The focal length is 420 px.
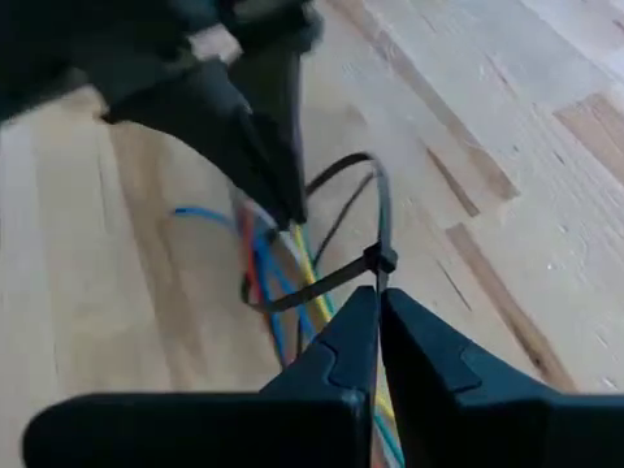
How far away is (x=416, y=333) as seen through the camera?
2.96 inches

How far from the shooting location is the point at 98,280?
0.21m

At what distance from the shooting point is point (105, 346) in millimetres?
190

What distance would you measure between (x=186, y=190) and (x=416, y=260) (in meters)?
0.12

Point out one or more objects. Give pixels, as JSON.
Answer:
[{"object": "black zip tie", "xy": [342, 276]}]

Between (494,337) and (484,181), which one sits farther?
(484,181)

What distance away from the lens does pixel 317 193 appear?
211 millimetres

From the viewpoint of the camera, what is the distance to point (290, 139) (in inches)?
6.14

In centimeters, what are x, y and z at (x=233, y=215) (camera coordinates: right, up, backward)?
(-3.9, 0.9, -21.2)

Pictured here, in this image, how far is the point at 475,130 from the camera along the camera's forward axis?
0.21 meters

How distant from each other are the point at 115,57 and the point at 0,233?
0.487 feet

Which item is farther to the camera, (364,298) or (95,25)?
(95,25)

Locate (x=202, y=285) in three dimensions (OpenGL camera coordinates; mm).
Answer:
(-50, -23, -197)

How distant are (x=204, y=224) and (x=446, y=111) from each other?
0.14 meters

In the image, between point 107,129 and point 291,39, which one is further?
point 107,129

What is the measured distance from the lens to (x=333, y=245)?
0.20 meters

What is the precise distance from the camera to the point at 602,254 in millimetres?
174
